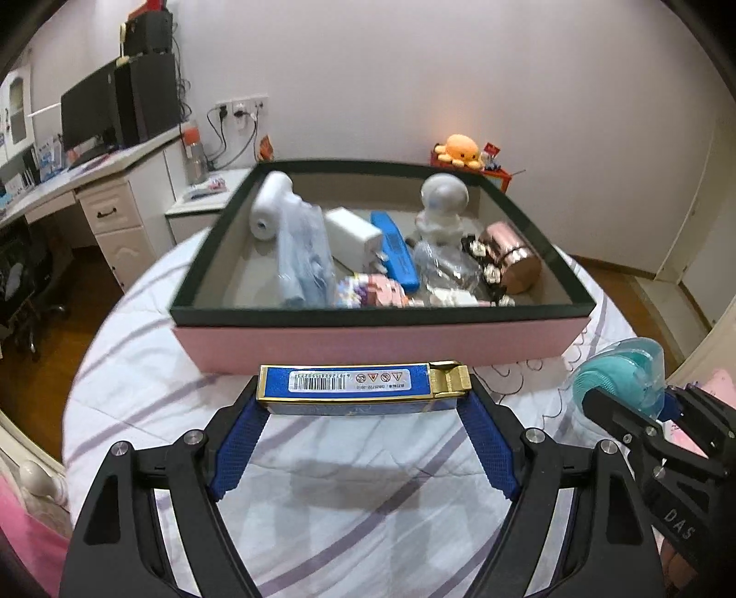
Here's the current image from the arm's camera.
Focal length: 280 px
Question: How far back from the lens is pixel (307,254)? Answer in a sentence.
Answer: It's 16.0 centimeters away.

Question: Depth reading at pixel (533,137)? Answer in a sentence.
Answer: I'd estimate 105.2 centimeters.

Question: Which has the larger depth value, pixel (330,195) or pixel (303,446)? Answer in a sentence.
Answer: The more distant is pixel (330,195).

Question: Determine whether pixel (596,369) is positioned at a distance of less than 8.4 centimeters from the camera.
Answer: no

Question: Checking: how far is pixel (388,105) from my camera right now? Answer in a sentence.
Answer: It's roughly 99.3 centimeters from the lens.

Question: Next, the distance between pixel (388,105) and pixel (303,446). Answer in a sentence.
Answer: It comes to 126.2 centimeters.

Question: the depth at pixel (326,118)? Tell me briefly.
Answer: Maybe 102.8 centimeters.

